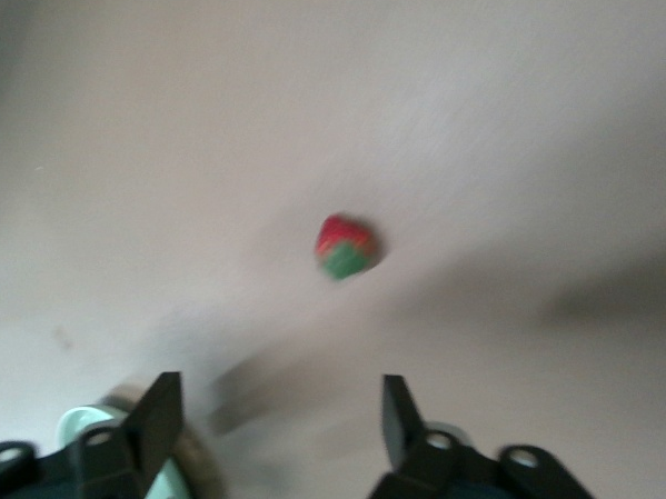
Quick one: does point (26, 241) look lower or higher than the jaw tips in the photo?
Higher

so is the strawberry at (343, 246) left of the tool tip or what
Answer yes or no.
No

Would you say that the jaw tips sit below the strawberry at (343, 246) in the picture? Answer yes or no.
Yes

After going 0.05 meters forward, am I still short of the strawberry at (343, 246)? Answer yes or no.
Yes

